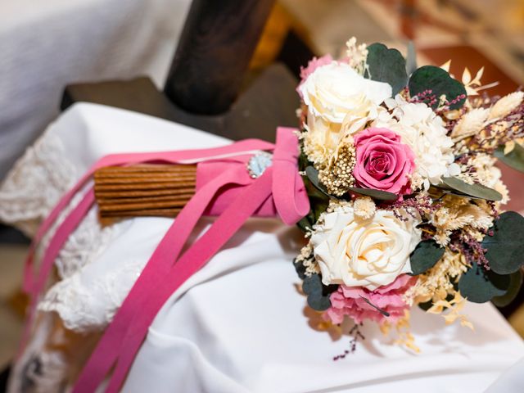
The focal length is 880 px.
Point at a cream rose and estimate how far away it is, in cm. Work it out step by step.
Location: (363, 247)
Edges: (313, 250), (417, 243)
Apparent size = √((417 - 313)² + (250 - 243)²) = 104 px
Physical size ≈ 6.0 cm
Depth = focal length × physical size / apparent size = 880 × 6.0 / 104 = 50.8 cm
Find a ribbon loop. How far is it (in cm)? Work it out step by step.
Location: (288, 178)
Edges: (283, 127), (292, 223)
Apparent size = √((292 - 283)² + (223 - 127)²) = 96 px
Physical size ≈ 6.0 cm
Depth = focal length × physical size / apparent size = 880 × 6.0 / 96 = 55.0 cm
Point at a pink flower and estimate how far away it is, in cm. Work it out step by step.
Location: (376, 297)
Edges: (322, 314), (415, 282)
Apparent size = √((415 - 322)² + (314 - 282)²) = 98 px
Physical size ≈ 5.8 cm
Depth = focal length × physical size / apparent size = 880 × 5.8 / 98 = 52.1 cm
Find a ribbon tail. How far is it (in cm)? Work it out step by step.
Location: (189, 269)
Edges: (106, 390), (271, 168)
Apparent size = √((271 - 106)² + (390 - 168)²) = 277 px
Physical size ≈ 17.6 cm
Depth = focal length × physical size / apparent size = 880 × 17.6 / 277 = 55.9 cm
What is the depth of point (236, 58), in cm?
71.6
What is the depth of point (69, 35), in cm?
73.9
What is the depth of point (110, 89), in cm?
72.1
